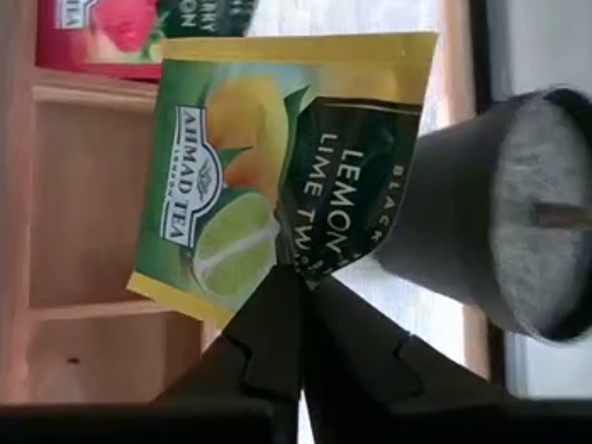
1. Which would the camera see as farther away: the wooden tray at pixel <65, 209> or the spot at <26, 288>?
The wooden tray at pixel <65, 209>.
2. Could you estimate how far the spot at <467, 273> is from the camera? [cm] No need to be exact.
25 cm.
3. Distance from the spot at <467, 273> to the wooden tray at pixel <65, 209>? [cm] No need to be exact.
17 cm.
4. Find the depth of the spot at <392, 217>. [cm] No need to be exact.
10 cm.
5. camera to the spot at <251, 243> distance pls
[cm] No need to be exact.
11 cm.
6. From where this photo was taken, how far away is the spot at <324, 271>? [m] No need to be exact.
0.10 m.
